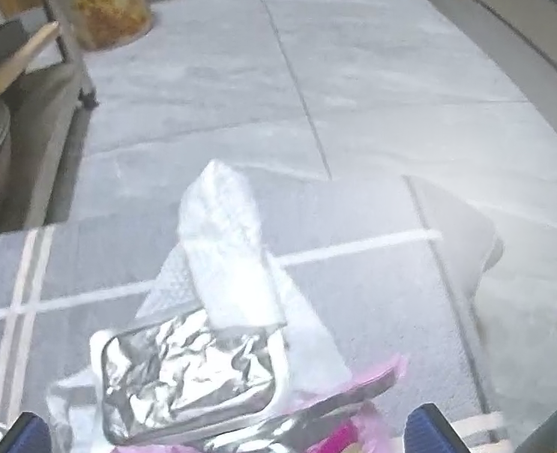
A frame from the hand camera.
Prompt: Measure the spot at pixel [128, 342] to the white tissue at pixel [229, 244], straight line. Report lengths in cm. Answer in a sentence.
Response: They're about 6.8 centimetres apart.

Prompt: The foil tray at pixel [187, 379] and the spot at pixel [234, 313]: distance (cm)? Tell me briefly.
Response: 3.5 centimetres

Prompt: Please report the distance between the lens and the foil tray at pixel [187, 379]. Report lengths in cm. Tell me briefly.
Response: Depth: 18.7 centimetres.

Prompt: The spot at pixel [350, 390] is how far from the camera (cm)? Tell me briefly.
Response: 15.3 centimetres or so.

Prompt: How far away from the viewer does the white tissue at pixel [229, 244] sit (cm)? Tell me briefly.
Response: Estimated at 22.4 centimetres.

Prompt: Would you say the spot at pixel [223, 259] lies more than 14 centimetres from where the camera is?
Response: yes

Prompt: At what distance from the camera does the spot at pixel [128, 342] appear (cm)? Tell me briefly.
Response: About 20.9 centimetres from the camera.

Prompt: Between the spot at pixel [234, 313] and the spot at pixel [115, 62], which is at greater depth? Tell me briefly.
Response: The spot at pixel [115, 62], by depth.

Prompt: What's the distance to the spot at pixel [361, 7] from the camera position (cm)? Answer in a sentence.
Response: I'd say 111.8 centimetres.

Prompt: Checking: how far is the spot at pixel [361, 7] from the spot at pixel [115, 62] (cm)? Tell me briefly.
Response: About 64.1 centimetres.

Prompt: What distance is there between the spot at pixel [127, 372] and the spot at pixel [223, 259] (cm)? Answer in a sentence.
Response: It's about 7.1 centimetres.

